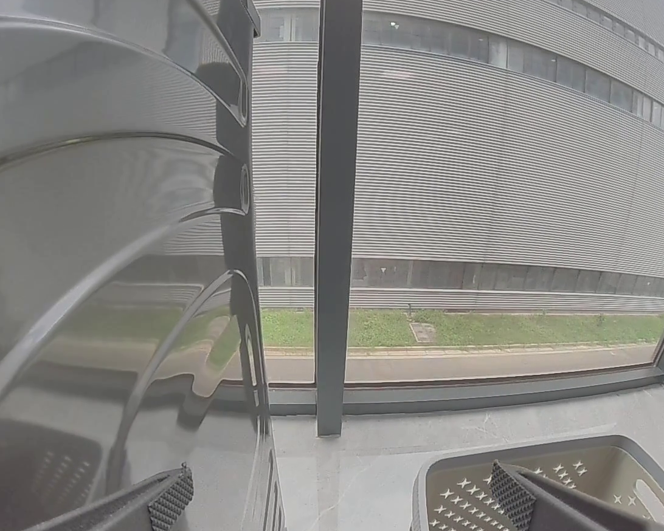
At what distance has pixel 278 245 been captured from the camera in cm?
75.2

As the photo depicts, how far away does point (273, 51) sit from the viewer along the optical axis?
620 millimetres

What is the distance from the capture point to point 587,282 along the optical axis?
853 millimetres

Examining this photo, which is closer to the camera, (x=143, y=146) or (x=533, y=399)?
(x=143, y=146)

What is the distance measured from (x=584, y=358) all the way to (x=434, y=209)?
2.790ft

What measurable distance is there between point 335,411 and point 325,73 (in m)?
0.75

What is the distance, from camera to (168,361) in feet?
0.47

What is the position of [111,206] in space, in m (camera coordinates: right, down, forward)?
(-0.080, -0.024, 0.102)

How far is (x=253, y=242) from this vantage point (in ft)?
1.14

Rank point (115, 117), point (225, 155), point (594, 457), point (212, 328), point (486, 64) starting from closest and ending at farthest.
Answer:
point (115, 117) < point (212, 328) < point (225, 155) < point (594, 457) < point (486, 64)

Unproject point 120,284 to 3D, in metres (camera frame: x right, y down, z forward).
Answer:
(-0.081, 0.005, 0.107)

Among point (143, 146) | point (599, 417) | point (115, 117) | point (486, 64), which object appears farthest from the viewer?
point (599, 417)

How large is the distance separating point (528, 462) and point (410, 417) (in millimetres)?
537

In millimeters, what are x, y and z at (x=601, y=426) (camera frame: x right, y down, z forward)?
(885, 491, 744)

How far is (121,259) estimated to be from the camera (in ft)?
0.35

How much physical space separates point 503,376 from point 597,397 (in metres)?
0.41

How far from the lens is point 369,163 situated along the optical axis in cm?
73.6

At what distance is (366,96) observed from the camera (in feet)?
2.26

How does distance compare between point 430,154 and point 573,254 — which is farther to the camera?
point 573,254

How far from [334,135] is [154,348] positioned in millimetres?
518

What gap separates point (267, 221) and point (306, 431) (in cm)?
56.3

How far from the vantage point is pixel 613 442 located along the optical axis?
32.5 cm
